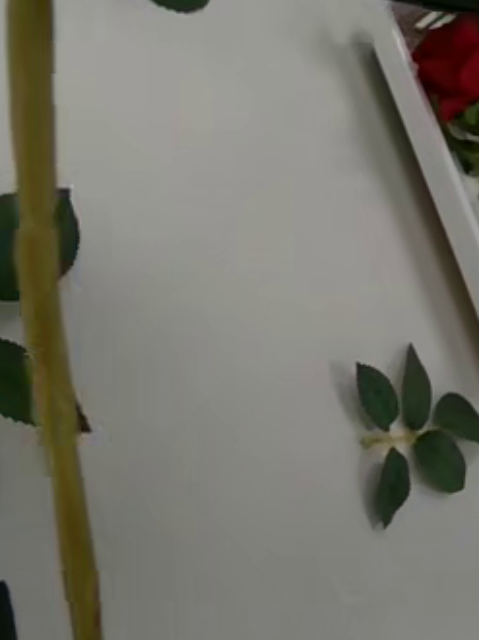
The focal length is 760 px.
depth diff point column 350, row 377 - point column 10, row 288: 0.156 m
further back: point column 406, row 24 or point column 200, row 225: point column 406, row 24
lens-to-point column 247, row 233 distance: 0.431 m
distance between point column 429, row 445 and point column 406, row 24: 0.341 m
est. distance point column 10, row 288 to point column 350, row 377: 0.226 m
